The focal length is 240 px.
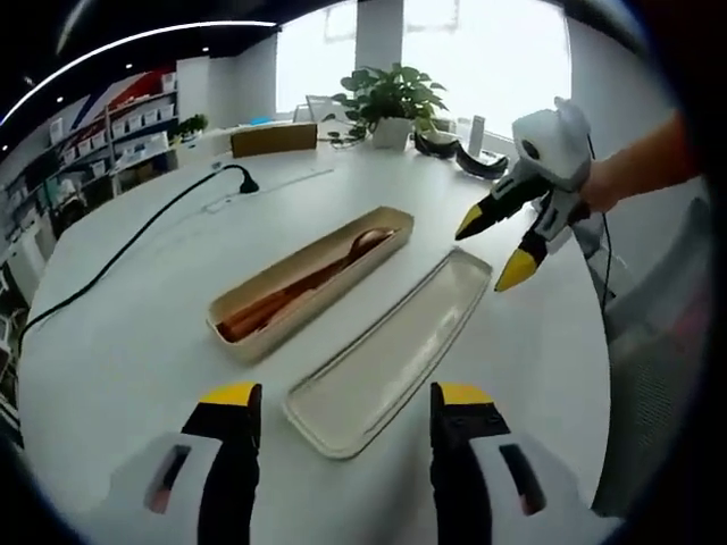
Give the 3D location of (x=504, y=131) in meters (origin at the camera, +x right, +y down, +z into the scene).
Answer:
(1.427, -1.358, 1.639)

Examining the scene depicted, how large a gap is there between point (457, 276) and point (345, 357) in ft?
0.477

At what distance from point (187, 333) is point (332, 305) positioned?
0.412 ft

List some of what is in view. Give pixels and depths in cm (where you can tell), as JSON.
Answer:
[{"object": "wooden spoon", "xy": [341, 263]}, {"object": "cardboard box", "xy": [273, 139], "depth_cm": 69.0}, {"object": "beige cutlery case", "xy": [312, 278], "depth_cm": 20.6}, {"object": "potted plant", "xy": [386, 102], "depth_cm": 69.8}, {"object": "black cable", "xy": [136, 239]}]

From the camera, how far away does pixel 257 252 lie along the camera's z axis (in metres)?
0.248

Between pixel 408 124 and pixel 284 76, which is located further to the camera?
pixel 284 76

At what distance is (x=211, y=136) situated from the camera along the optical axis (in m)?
2.147

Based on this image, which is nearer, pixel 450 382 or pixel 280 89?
pixel 450 382

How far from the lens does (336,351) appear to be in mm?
160

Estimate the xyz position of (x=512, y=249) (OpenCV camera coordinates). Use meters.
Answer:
(0.228, -0.036, 0.290)

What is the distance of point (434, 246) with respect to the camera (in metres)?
0.274

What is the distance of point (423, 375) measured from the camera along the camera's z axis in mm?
148

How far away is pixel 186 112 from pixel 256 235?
572.5 cm

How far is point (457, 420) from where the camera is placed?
0.242ft

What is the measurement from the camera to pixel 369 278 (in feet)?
0.730

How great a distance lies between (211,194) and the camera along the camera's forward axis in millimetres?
398

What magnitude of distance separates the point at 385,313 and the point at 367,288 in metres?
0.032

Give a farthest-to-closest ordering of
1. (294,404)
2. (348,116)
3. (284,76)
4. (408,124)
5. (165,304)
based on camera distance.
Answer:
(284,76), (408,124), (348,116), (165,304), (294,404)
